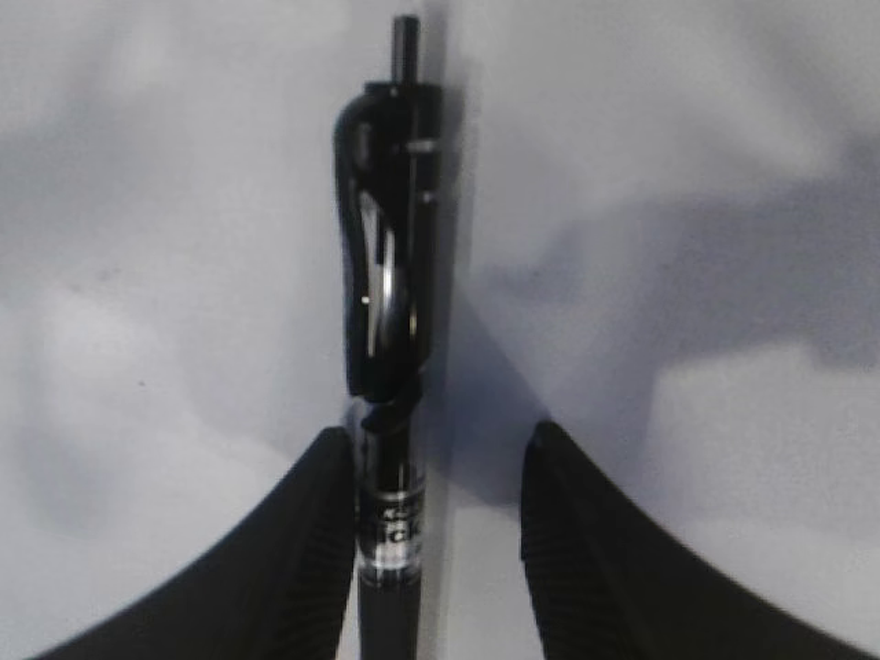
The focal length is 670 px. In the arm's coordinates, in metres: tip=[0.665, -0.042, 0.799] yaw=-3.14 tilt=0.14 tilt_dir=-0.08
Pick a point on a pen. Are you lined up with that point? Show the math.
Pen: pixel (391, 345)
Going straight down, the gripper lands at: (436, 445)
Offset right in the image ≈ -0.006 m
Offset up in the image ≈ 0.024 m
Image right, in the arm's axes = (cos(yaw), sin(yaw)) = (cos(-3.14), sin(-3.14)) = (-1.000, -0.002)
Image up, in the arm's axes = (-sin(yaw), cos(yaw)) = (0.002, -1.000)
Move = offset right × image right + offset up × image up = -0.006 × (-1.000, -0.002) + 0.024 × (0.002, -1.000) = (0.006, -0.024) m
Target = tip + move = (0.665, -0.042) + (0.006, -0.024) = (0.671, -0.066) m
Length of the move = √(0.006² + (-0.024)²) = 0.025 m
Lined up (within 0.02 m)? 0.025 ≥ 0.02, so no
